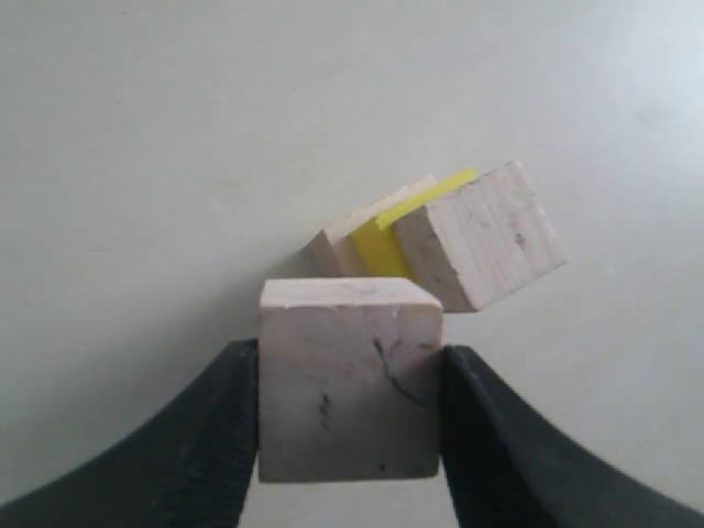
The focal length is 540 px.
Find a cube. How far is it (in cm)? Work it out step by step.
Location: (350, 345)
Edge pixels: (260, 380), (438, 380)
Apparent size = 438 - 260 = 178 px
Physical size ≈ 3.8 cm
Distance from the camera = focal length * physical size / apparent size = 540 * 3.8 / 178 = 11.5 cm
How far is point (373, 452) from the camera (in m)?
0.076
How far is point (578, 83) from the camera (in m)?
0.468
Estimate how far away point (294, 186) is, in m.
0.407
